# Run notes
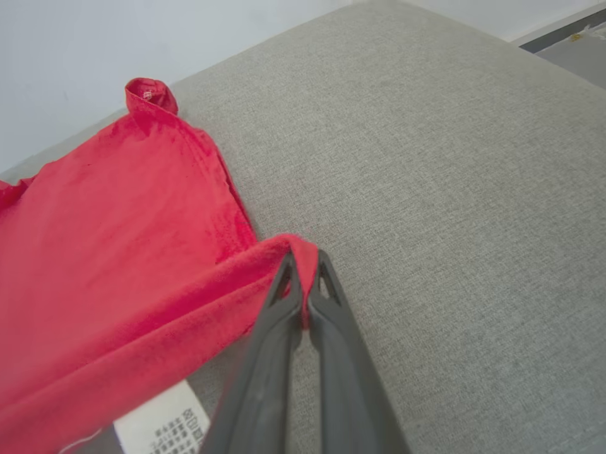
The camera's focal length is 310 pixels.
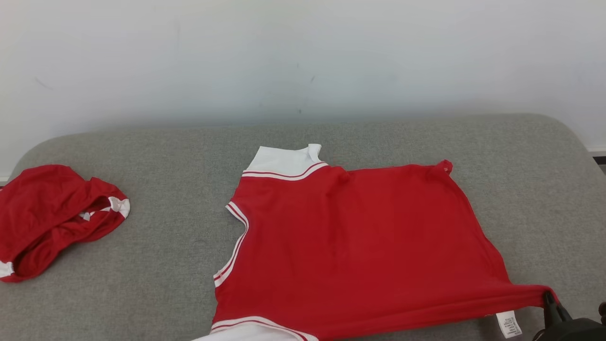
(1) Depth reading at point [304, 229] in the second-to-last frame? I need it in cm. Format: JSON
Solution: {"estimate_cm": 19.3}
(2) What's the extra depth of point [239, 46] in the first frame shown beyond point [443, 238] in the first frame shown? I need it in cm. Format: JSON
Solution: {"estimate_cm": 40.1}
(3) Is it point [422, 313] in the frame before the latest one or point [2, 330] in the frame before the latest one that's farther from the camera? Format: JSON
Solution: {"estimate": "point [2, 330] in the frame before the latest one"}
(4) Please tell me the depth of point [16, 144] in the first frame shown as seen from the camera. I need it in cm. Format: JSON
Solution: {"estimate_cm": 55.2}
